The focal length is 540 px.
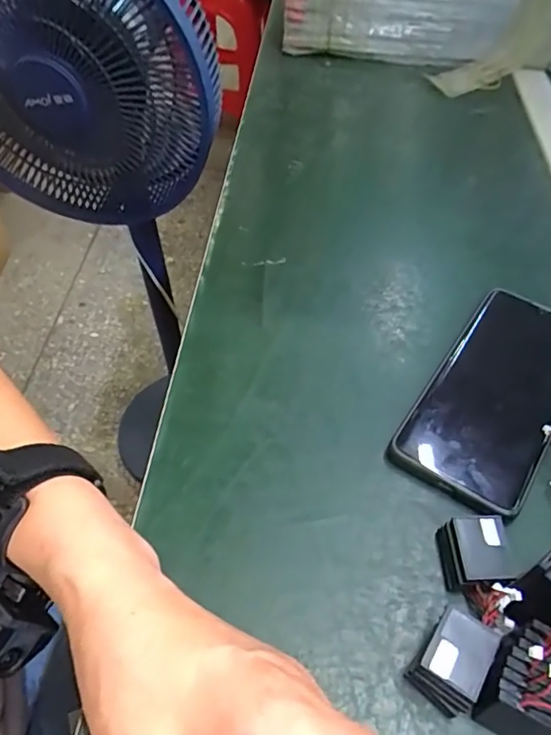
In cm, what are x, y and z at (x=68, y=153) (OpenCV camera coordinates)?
(-21.7, -22.5, 57.9)

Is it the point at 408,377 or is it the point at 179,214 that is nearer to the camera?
the point at 408,377

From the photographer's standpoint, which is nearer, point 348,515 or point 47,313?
point 348,515

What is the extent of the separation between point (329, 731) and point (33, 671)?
301mm

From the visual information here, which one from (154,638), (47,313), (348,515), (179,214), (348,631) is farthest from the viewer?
(179,214)

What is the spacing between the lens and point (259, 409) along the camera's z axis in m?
0.329

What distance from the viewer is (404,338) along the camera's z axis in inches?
14.32

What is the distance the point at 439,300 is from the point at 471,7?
40.9cm

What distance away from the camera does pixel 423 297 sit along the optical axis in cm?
38.9

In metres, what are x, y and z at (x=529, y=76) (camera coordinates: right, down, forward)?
(0.289, -0.330, 0.611)

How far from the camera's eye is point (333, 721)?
17.1 cm

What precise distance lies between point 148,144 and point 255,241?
21.1cm

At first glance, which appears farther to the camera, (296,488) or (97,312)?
(97,312)

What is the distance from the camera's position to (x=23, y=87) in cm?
52.4

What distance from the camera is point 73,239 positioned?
1.472 m

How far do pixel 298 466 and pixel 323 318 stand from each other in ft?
0.397

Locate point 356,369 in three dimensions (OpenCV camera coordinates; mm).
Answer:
(53, 2, 347)

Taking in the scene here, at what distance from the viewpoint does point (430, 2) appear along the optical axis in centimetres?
58.7

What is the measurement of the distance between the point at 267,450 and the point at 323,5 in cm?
53.6

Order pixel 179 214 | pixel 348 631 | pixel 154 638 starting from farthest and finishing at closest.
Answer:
pixel 179 214
pixel 348 631
pixel 154 638

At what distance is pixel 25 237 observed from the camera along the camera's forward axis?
151.6cm

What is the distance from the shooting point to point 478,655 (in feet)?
0.724

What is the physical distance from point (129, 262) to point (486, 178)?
1.099 m
